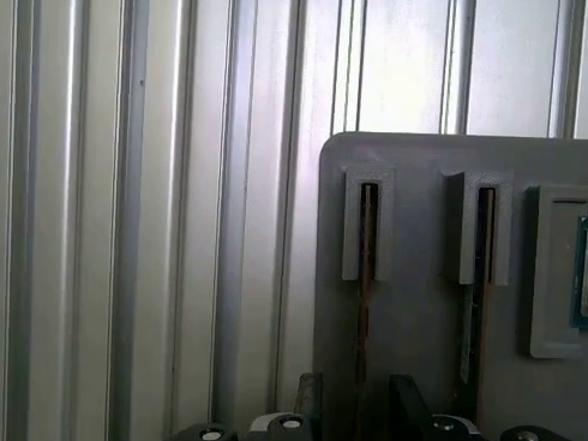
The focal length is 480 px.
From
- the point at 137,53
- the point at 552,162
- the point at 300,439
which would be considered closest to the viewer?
the point at 300,439

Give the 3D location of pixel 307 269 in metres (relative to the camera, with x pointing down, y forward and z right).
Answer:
(0.018, 0.172, 0.005)

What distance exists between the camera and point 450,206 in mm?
158

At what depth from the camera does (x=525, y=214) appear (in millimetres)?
157

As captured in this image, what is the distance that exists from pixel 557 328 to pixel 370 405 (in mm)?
69

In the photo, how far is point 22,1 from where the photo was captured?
7.19 inches

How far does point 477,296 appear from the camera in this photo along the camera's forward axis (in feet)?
0.501

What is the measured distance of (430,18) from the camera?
0.556 feet

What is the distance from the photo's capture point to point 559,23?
16.6 centimetres

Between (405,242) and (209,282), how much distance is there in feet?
0.238

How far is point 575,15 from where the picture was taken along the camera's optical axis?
0.543 ft

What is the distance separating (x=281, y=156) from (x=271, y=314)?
57 mm

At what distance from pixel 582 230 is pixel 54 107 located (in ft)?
0.625

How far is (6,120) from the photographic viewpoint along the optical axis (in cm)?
18.2

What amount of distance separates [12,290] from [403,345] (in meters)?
0.147

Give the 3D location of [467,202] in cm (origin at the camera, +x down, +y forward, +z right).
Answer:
(-0.6, 14.4, 5.4)

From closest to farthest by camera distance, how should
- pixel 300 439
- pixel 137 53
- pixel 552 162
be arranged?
pixel 300 439 < pixel 552 162 < pixel 137 53

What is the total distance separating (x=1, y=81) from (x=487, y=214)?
179mm

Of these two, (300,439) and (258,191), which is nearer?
(300,439)

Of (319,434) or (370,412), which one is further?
(370,412)

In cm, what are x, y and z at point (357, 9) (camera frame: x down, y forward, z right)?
(-7.6, 17.2, 2.3)

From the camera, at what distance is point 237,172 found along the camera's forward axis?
0.175 m

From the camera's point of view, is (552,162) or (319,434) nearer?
(319,434)
